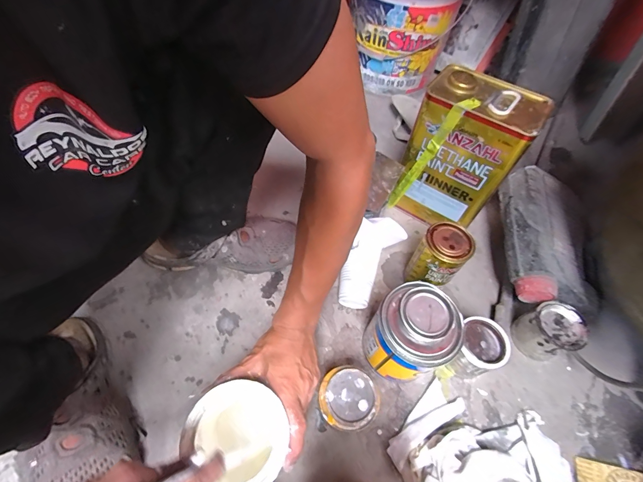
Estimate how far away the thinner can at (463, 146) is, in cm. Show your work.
Edge pixels: (490, 75), (430, 223)
True size ≈ 27.7 cm
Apparent size = √((490 − 430)² + (223 − 75)²) = 160 px
Focal length ≈ 320 px
Distance = focal length × true size ÷ apparent size = 320 × 27.7 ÷ 160 = 55.4 cm
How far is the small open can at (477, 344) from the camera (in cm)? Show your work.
Edge pixels: (490, 319), (465, 379)
True size ≈ 9.6 cm
Apparent size = √((490 − 465)² + (379 − 319)²) = 65 px
Distance = focal length × true size ÷ apparent size = 320 × 9.6 ÷ 65 = 47.3 cm
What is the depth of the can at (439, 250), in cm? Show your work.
Edge pixels: (456, 224), (423, 281)
True size ≈ 10.7 cm
Apparent size = √((456 − 423)² + (281 − 224)²) = 66 px
Distance = focal length × true size ÷ apparent size = 320 × 10.7 ÷ 66 = 51.9 cm
